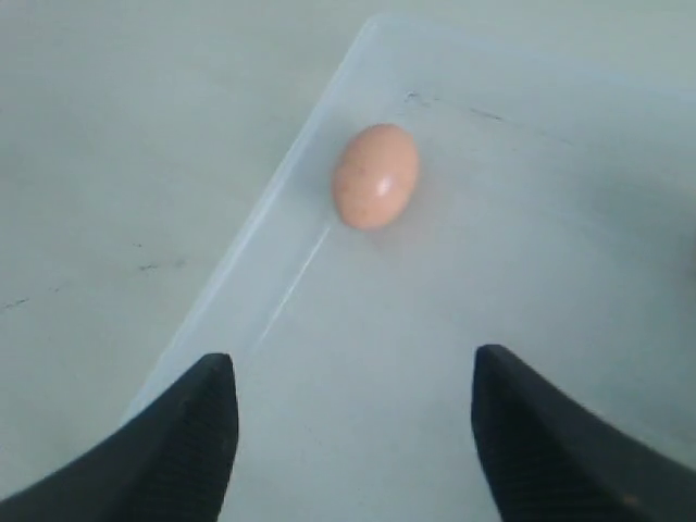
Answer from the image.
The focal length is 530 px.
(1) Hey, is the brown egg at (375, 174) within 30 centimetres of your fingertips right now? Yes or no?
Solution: yes
